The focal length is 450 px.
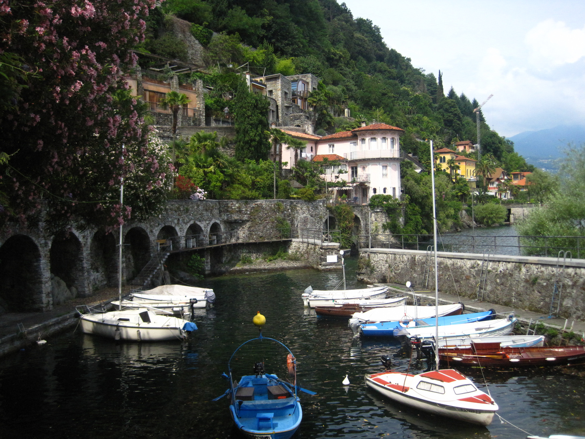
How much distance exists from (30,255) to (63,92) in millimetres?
12974

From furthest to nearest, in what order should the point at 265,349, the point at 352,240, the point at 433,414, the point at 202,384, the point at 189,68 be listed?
the point at 189,68 → the point at 352,240 → the point at 265,349 → the point at 202,384 → the point at 433,414

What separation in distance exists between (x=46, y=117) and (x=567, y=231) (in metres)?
23.2

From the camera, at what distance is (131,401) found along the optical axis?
43.2 ft

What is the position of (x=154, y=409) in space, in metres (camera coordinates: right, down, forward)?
(-3.91, 5.38, 12.68)

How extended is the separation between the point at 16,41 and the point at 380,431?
12679 millimetres

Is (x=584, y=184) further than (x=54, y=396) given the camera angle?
Yes

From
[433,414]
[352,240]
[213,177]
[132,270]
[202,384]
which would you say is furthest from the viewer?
[352,240]

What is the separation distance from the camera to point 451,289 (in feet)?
75.9

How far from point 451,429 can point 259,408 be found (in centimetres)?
486

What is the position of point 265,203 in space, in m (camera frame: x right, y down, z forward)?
(-2.68, -1.53, 43.69)

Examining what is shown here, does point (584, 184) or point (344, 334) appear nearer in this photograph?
point (344, 334)

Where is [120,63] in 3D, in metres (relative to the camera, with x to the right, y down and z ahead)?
(-5.46, -4.94, 14.16)

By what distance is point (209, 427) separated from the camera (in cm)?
1162

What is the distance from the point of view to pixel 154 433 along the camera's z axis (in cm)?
1130

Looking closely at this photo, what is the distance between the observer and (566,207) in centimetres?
2328

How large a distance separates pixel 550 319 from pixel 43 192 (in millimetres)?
18173

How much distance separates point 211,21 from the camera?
72438 mm

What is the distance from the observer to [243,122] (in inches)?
1937

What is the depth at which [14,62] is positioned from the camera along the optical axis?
8688 mm

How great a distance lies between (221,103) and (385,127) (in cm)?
2047

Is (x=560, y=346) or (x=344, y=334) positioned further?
(x=344, y=334)

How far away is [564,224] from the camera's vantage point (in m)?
23.1
